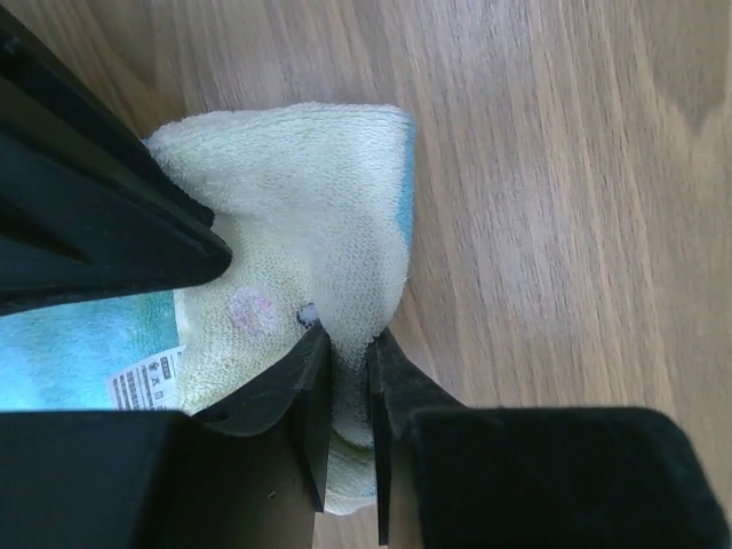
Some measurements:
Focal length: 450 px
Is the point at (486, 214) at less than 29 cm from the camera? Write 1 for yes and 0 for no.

1

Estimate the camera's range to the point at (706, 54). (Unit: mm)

I'd estimate 138 mm.

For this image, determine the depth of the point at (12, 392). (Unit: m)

0.163 m or so.

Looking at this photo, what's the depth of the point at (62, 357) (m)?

Somewhere near 0.159 m.

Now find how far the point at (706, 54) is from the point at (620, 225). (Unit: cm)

Straight line: 5.7 cm.

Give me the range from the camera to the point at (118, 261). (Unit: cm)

It's 10.7 cm away.

